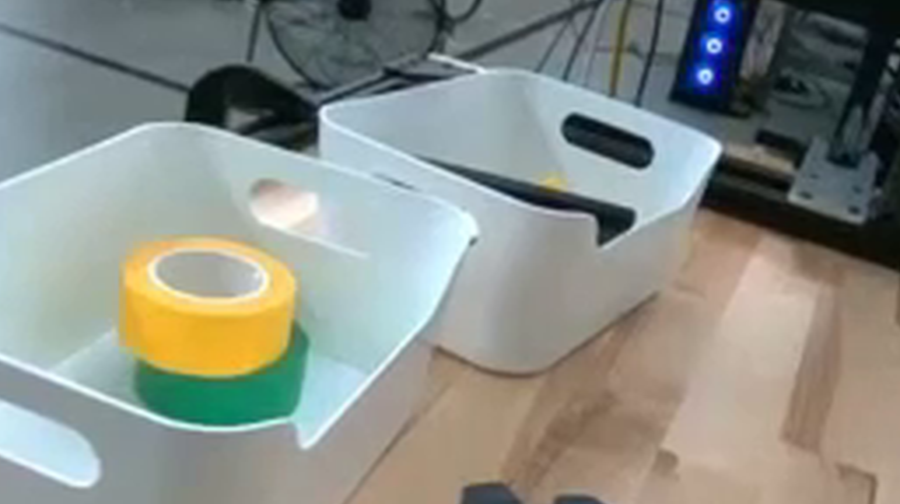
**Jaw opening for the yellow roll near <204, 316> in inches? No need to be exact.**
2 inches.

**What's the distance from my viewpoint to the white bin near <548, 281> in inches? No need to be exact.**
19 inches.

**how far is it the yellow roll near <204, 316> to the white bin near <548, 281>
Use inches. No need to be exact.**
6 inches.

